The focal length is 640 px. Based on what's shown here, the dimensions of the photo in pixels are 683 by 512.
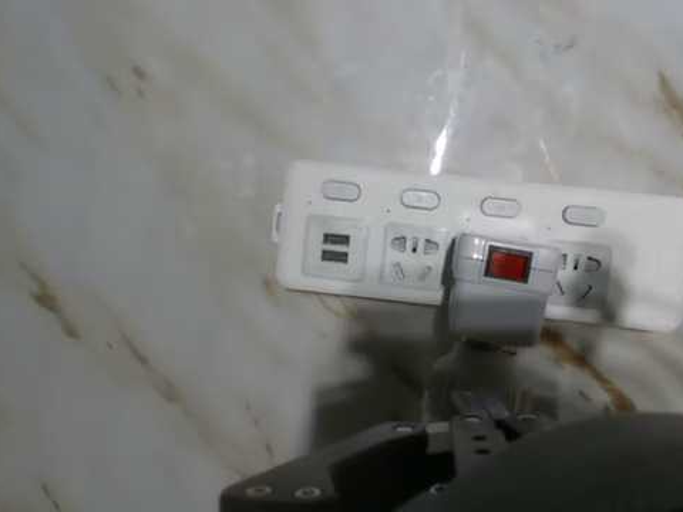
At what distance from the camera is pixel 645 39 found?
349 millimetres

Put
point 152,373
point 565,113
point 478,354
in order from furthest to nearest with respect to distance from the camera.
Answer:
point 152,373 → point 565,113 → point 478,354

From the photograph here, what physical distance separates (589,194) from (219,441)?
0.814ft

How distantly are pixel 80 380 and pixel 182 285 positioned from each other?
8.3 centimetres

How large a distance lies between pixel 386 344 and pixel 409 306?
2.6 centimetres

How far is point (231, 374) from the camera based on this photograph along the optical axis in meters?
0.377

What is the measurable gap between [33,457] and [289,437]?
15.3 centimetres

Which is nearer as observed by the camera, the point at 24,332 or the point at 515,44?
the point at 515,44

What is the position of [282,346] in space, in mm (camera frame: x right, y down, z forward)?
(-34, 52, 373)

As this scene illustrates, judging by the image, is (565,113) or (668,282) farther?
(565,113)

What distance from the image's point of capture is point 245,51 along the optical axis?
368 mm

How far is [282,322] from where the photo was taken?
373 mm

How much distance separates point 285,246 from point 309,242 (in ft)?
0.042

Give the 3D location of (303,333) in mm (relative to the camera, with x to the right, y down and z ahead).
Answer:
(-22, 45, 372)

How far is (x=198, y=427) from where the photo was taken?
380mm

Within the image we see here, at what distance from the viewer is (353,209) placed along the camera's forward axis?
0.334 m

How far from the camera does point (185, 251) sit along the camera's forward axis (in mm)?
376

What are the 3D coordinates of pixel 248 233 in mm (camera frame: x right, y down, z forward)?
(-54, -13, 372)

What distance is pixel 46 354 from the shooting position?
386 millimetres

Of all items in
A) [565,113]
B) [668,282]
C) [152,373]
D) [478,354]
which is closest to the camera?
[478,354]

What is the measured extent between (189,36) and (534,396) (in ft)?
0.928

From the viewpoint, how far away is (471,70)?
0.358m

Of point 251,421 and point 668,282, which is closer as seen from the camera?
point 668,282
